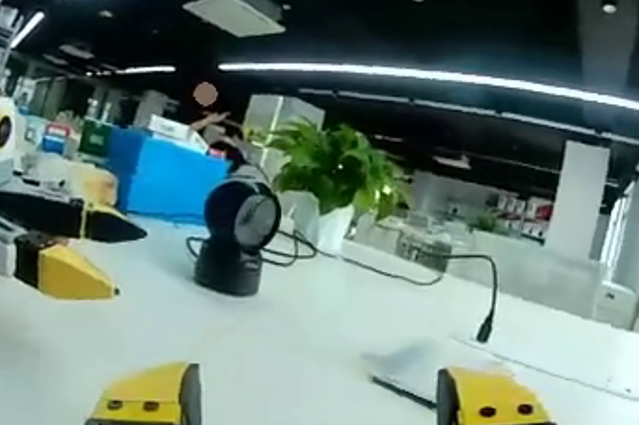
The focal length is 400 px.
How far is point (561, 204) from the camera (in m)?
4.548
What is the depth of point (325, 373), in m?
0.302
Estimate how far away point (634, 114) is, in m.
3.485
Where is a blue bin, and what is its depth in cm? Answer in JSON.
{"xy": [166, 179], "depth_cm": 69.0}
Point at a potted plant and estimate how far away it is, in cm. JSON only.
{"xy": [336, 164], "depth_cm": 92.1}
